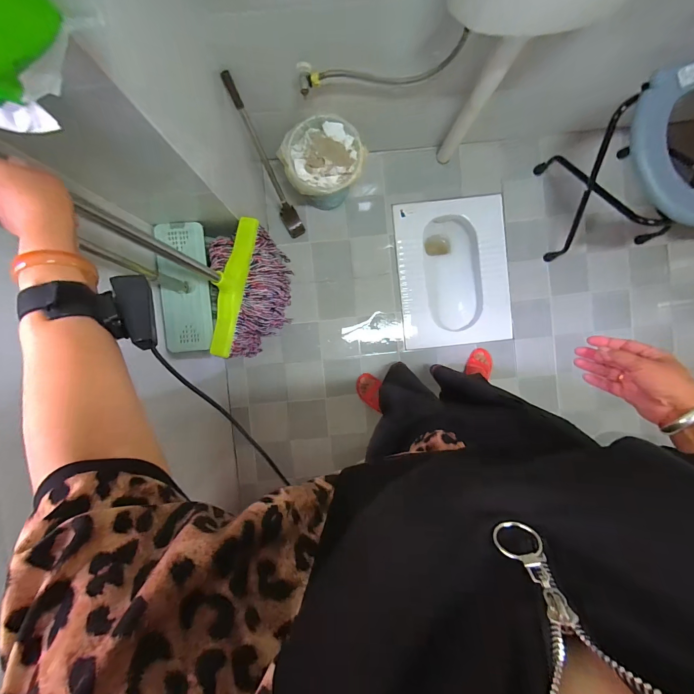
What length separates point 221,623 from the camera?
0.563 feet

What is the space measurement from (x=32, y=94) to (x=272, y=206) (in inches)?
42.13

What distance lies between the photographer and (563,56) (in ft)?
3.475

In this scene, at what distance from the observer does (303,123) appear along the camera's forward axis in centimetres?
102.9

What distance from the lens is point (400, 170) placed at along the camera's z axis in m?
1.262

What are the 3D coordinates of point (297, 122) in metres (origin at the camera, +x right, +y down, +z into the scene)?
(-0.155, -0.694, 1.019)

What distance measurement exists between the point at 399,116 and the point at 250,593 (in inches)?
50.66

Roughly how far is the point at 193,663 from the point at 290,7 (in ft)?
3.844

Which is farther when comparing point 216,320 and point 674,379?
point 216,320

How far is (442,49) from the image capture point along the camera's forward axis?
0.921 m

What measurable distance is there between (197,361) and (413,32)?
117.8 cm

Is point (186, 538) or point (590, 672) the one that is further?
point (186, 538)

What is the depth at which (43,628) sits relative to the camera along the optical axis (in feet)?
0.505

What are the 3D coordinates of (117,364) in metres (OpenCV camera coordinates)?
(-0.204, 0.015, 0.285)

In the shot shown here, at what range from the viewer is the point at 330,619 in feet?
0.536

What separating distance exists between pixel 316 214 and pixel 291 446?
904 mm

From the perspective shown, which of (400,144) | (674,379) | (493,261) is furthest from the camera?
(493,261)

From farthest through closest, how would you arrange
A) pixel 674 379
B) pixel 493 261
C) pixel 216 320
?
pixel 493 261 → pixel 216 320 → pixel 674 379

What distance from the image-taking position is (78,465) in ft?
0.759

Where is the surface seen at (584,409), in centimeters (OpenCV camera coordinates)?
(103.2, 27.3, 145.0)

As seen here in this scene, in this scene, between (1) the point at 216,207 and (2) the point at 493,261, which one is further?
(2) the point at 493,261

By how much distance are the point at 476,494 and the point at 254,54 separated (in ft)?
3.543

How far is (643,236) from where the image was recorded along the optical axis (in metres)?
1.338
